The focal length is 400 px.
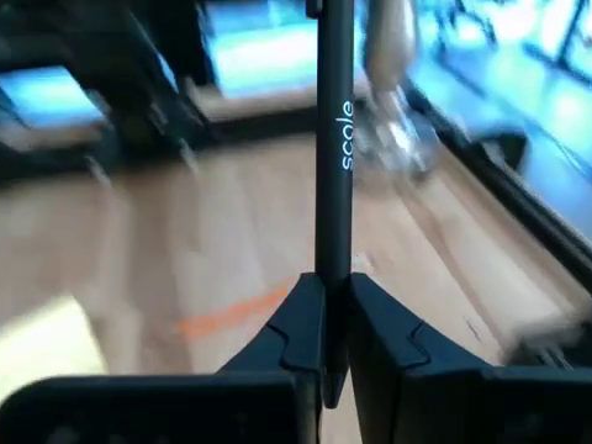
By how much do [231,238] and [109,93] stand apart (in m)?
0.22

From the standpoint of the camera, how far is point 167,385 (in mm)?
35

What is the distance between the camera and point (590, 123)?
2.09 m

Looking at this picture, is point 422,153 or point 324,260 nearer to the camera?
point 324,260

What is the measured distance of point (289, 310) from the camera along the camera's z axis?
81mm

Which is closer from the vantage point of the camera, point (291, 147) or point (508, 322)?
point (508, 322)

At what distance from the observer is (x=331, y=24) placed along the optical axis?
9.7 cm

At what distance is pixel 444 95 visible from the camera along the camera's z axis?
2.42 metres

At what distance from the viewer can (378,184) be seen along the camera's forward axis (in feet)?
1.40

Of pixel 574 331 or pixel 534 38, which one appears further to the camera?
pixel 534 38

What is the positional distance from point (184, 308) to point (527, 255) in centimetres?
30.3

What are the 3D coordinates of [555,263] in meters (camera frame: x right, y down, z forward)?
(0.228, 0.036, 0.348)

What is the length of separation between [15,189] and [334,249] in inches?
19.98

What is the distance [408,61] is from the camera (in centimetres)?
38.2

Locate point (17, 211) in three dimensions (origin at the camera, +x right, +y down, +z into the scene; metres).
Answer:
(-0.308, -0.012, 0.437)

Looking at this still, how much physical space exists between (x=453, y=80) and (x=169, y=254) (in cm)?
262.0

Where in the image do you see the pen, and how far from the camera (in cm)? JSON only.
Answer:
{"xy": [336, 137], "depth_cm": 9.7}

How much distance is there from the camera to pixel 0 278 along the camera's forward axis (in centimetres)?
36.4
